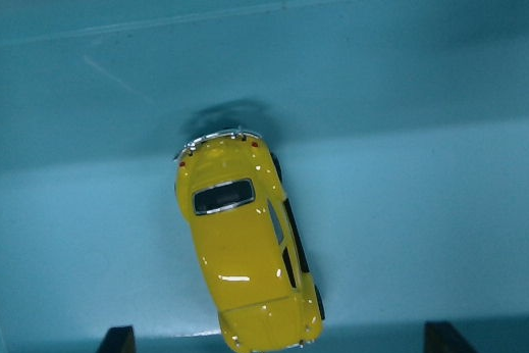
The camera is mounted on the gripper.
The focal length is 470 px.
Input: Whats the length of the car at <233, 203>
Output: 105 mm
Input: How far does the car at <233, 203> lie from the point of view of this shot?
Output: 193 mm
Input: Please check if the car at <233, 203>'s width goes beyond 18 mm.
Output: yep
